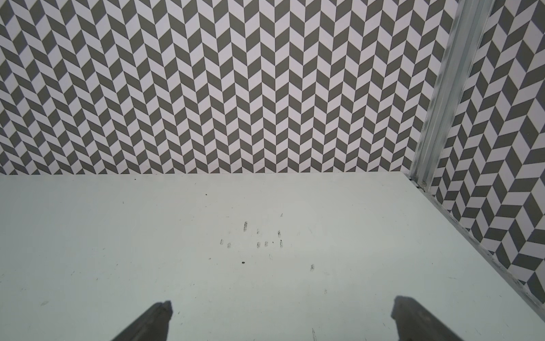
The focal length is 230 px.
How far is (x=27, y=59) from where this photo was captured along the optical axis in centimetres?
37.4

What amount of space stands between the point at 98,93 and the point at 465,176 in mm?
665

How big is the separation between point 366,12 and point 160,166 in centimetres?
46.3

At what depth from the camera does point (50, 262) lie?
10.47 inches

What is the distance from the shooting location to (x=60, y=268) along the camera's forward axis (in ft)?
0.85

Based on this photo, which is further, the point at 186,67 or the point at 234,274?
the point at 186,67

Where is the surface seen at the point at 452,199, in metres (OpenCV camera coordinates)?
(0.320, 0.049, 0.432)

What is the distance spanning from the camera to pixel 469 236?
389 mm

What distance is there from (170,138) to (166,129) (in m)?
0.02

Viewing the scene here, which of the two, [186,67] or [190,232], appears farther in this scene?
[186,67]

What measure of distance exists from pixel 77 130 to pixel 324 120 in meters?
0.49

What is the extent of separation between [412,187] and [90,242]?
0.54 meters

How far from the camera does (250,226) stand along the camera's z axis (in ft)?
1.11

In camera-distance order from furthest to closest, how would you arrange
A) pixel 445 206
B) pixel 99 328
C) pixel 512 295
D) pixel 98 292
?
1. pixel 445 206
2. pixel 512 295
3. pixel 98 292
4. pixel 99 328

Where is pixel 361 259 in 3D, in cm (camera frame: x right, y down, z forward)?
(11.1, 10.6, 29.7)

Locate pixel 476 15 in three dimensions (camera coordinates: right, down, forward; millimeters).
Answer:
(306, -218, 368)

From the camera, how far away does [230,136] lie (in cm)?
45.7

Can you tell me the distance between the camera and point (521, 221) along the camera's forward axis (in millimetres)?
321

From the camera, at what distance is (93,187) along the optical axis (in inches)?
15.75

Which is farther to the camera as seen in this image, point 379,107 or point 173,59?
point 379,107

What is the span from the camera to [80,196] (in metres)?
0.38

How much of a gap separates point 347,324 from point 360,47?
0.39 m

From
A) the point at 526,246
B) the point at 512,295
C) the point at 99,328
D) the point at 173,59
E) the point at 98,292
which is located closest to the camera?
the point at 99,328
